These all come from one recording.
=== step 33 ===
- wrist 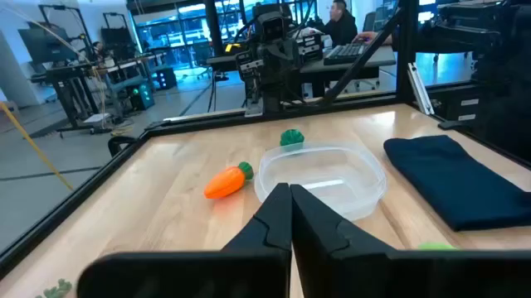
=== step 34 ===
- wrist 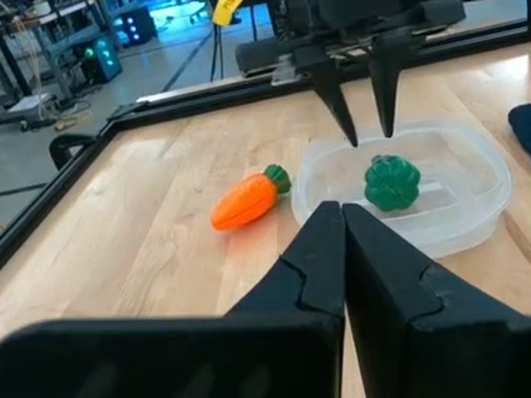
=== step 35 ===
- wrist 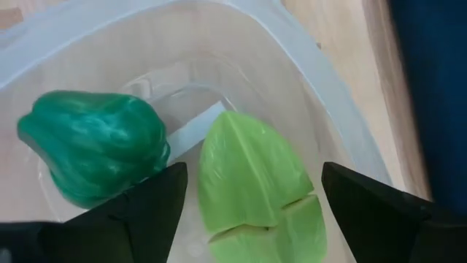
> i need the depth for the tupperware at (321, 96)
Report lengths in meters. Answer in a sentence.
From the lens, the tupperware at (321, 96) is about 0.123 m away.
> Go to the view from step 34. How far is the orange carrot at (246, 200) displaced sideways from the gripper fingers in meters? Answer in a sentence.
The TCP must translate sideways to align with the orange carrot at (246, 200), by 0.066 m left.
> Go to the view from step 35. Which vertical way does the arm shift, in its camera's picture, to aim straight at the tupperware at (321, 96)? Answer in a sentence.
In the gripper's camera frame, the direction toward the tupperware at (321, 96) is up.
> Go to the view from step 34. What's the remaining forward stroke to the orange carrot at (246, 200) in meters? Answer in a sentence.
Along the gripper's pointing direction, the orange carrot at (246, 200) lies ahead of the fingertips by 0.302 m.
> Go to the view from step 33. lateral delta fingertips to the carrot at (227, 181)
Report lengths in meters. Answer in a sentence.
I need to move sideways to line up with the carrot at (227, 181), and the move is 0.075 m left.
